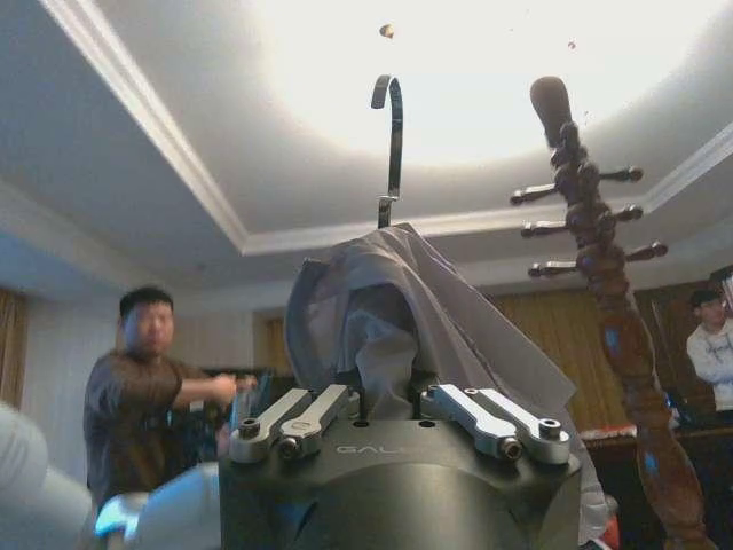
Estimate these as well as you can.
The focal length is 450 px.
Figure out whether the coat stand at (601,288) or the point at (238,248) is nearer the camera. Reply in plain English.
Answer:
The coat stand at (601,288) is nearer the lens.
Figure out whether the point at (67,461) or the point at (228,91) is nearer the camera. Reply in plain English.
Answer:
The point at (228,91) is nearer the lens.
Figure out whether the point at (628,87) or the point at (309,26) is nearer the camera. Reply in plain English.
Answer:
The point at (309,26) is nearer the lens.
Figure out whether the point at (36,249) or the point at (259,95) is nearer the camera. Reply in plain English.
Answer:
The point at (259,95) is nearer the lens.
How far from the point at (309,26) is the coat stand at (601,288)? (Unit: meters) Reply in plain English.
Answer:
Approximately 1.58 meters.
